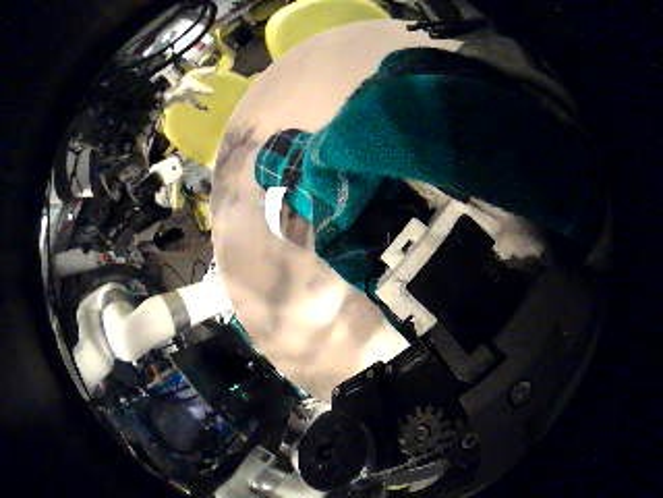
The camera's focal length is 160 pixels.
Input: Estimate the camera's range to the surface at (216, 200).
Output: About 25.2 cm
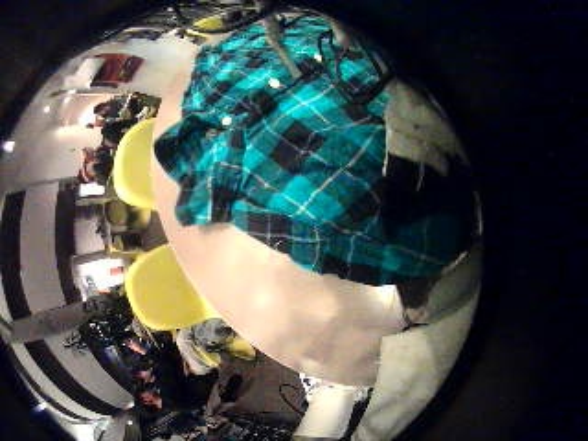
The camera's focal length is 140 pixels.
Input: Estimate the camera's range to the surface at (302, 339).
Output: About 12.6 cm
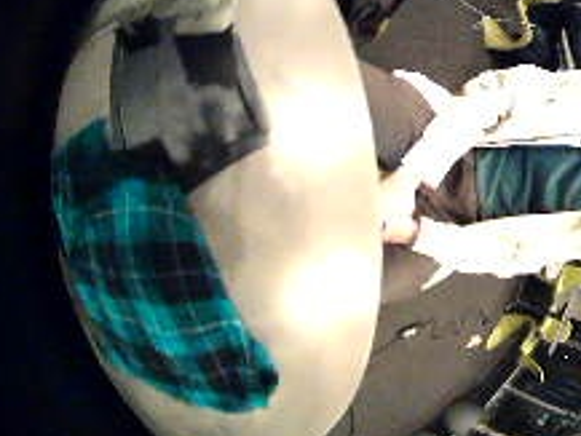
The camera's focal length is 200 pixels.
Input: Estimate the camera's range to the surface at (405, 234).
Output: About 39.9 cm
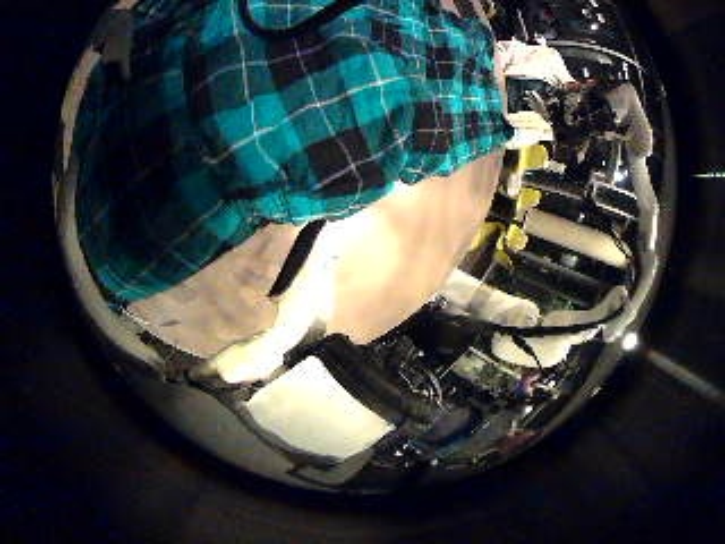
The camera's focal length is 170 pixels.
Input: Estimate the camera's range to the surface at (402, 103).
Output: About 11.2 cm
